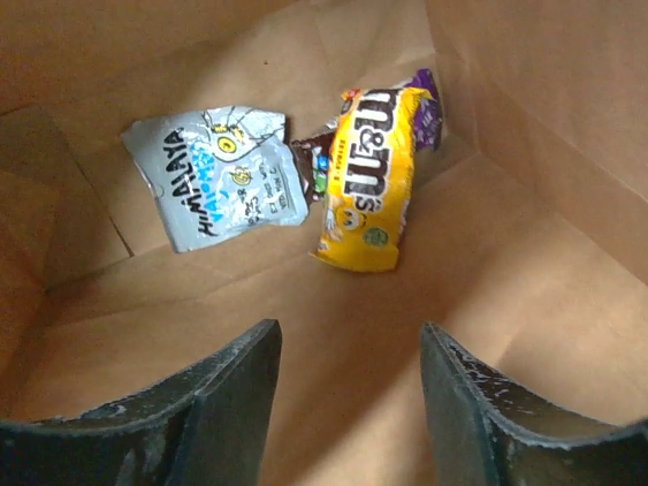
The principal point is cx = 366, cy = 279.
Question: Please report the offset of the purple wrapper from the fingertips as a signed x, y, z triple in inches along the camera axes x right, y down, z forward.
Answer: (1.5, -5.0, 5.8)

